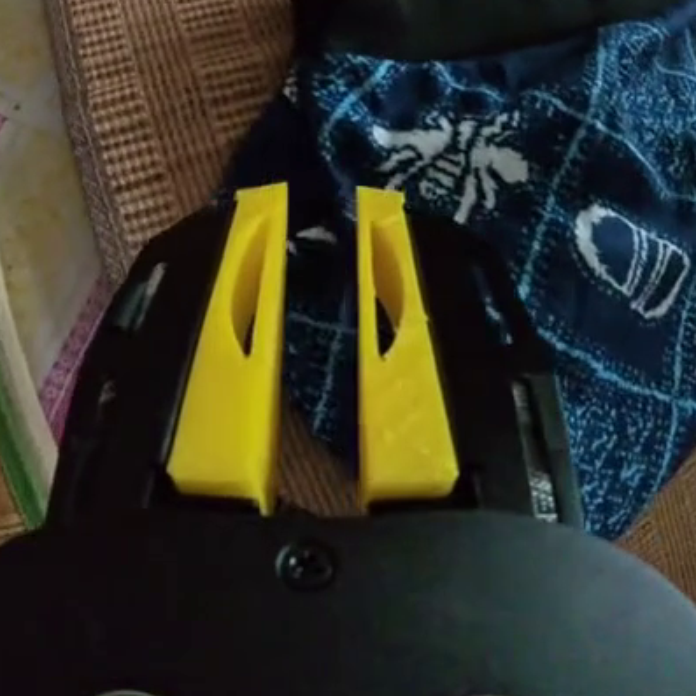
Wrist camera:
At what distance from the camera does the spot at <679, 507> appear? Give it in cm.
32.2 centimetres
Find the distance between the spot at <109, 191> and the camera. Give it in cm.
23.5 centimetres
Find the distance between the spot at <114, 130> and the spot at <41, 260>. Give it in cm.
8.3 centimetres
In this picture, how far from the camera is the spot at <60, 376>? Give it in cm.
24.6 centimetres
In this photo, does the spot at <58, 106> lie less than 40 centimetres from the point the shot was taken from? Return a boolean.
True
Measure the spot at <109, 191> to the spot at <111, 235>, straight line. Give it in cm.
2.4 centimetres
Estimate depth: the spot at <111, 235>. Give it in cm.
23.9 centimetres
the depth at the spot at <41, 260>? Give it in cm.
23.9 centimetres
